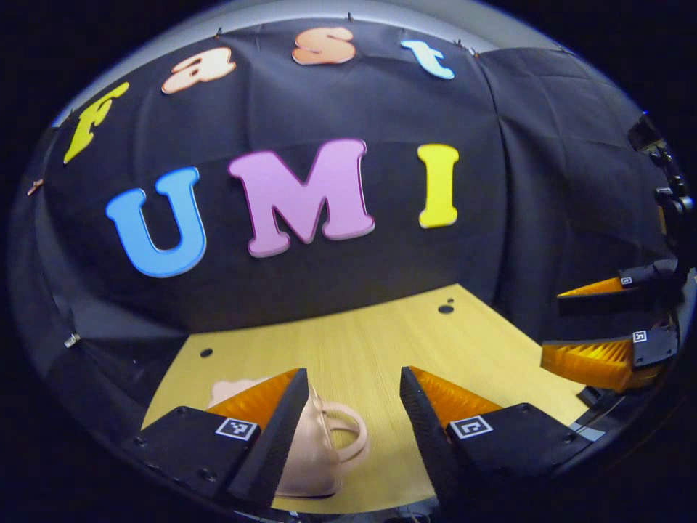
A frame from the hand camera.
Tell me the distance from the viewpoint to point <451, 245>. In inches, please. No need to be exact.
about 27 in
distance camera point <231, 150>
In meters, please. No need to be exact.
about 0.47 m
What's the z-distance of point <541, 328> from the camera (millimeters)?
about 656 mm
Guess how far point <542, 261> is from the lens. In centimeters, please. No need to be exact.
about 63 cm
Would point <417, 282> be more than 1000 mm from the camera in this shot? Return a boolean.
false
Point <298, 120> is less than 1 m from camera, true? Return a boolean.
true
